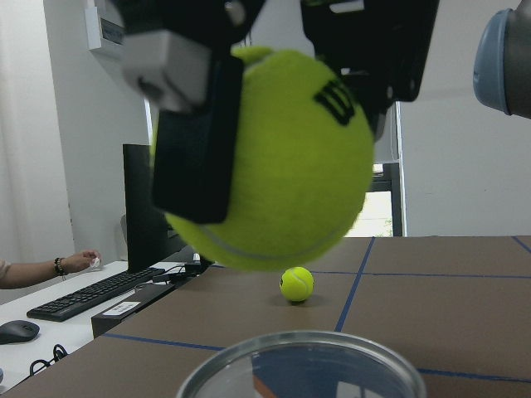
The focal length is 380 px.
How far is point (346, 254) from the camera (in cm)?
106.5
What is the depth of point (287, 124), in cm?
11.9
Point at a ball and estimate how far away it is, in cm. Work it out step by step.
Position in the image: (303, 166)
Edge pixels: (241, 268), (324, 63)
Apparent size = sqrt((324 - 241)^2 + (268 - 63)^2) = 221 px
True size ≈ 7.2 cm
Distance from the camera = focal length * true size / apparent size = 380 * 7.2 / 221 = 12.4 cm
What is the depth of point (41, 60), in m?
2.025
